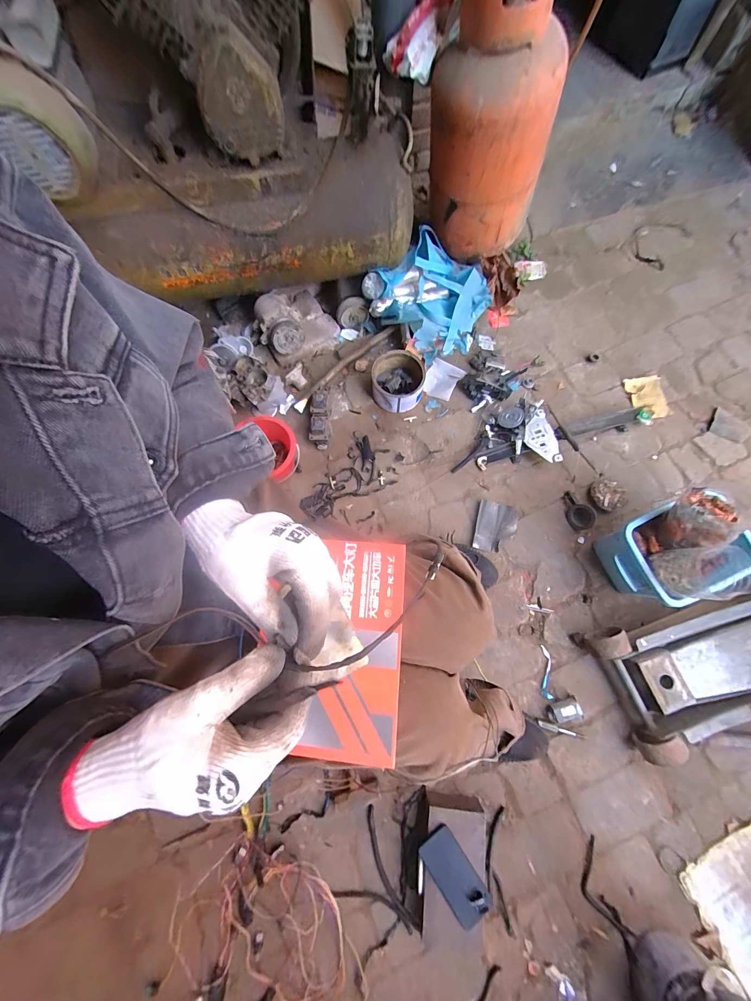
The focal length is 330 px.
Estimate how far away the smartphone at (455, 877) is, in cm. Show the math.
Edges: (426, 839), (478, 922)
Actual span across the view ≈ 19.0 cm
Span in the image = √((478 − 426)² + (922 − 839)²) = 98 px
Depth = focal length × actual span / span in the image = 330 × 19.0 / 98 = 64.0 cm
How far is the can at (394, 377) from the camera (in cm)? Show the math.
Edges: (398, 349), (398, 413)
Actual span across the view ≈ 18.8 cm
Span in the image = 413 − 349 = 64 px
Depth = focal length × actual span / span in the image = 330 × 18.8 / 64 = 96.9 cm
